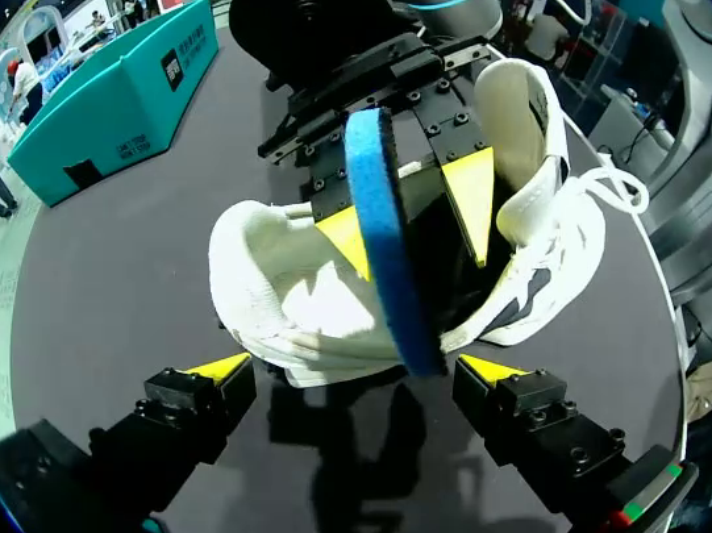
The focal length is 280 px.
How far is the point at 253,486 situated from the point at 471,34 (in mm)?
302

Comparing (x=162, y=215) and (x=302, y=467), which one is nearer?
(x=302, y=467)

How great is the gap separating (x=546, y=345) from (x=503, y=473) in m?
0.109

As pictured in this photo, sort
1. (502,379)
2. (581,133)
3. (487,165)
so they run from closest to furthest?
(502,379), (487,165), (581,133)

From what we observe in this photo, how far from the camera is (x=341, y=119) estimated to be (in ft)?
0.413

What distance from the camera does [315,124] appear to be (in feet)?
0.420

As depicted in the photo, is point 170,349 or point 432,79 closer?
point 432,79

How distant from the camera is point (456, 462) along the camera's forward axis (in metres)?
0.149

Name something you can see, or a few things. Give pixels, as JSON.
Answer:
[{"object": "insole", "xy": [381, 233]}, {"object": "shoe", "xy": [284, 300]}]

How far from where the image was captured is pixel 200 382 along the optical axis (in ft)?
0.222

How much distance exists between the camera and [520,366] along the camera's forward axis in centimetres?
17.7

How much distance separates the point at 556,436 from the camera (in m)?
0.043

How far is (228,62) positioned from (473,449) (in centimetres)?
63.5

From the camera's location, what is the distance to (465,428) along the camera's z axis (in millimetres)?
159

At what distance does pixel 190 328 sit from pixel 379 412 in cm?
15.3

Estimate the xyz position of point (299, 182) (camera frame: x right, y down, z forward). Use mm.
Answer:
(-52, -76, 242)

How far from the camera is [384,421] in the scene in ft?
0.535

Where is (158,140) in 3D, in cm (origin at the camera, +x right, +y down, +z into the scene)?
(-24.2, -15.1, 25.0)
